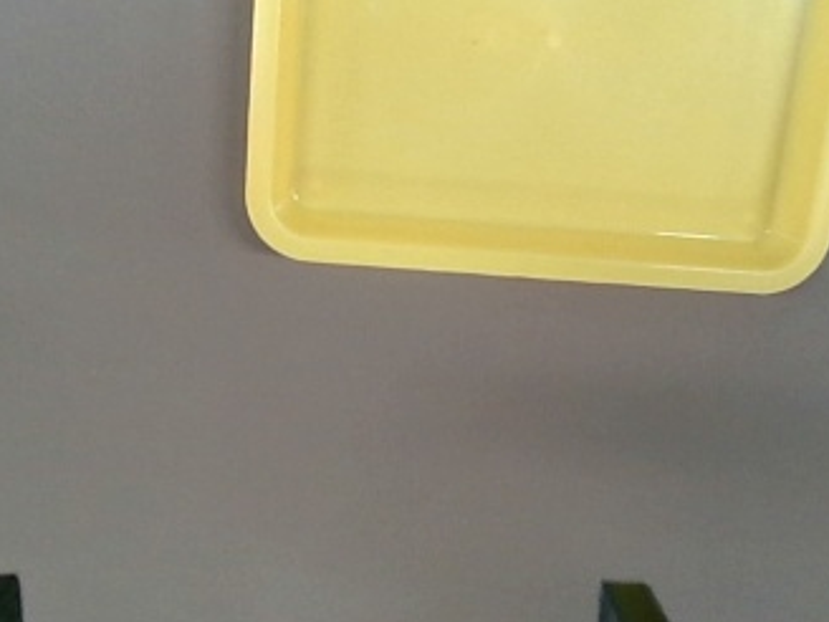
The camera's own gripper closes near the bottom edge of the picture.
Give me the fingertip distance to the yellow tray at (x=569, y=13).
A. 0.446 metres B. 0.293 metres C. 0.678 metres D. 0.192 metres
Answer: A. 0.446 metres
